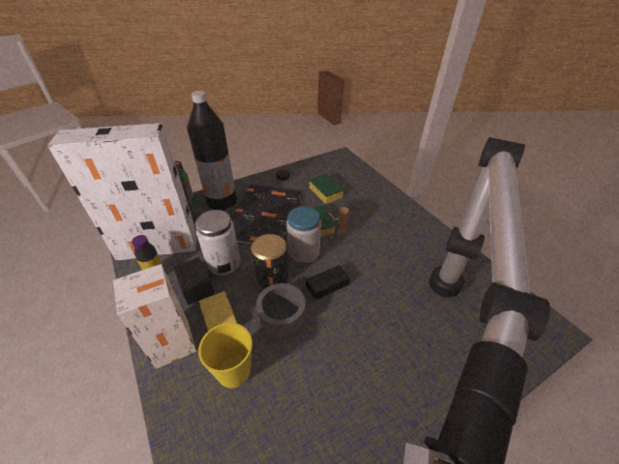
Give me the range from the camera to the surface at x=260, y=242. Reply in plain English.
Roughly 69.7cm.
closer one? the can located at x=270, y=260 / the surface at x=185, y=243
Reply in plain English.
The can located at x=270, y=260 is nearer the lens.
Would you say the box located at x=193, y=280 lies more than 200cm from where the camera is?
no
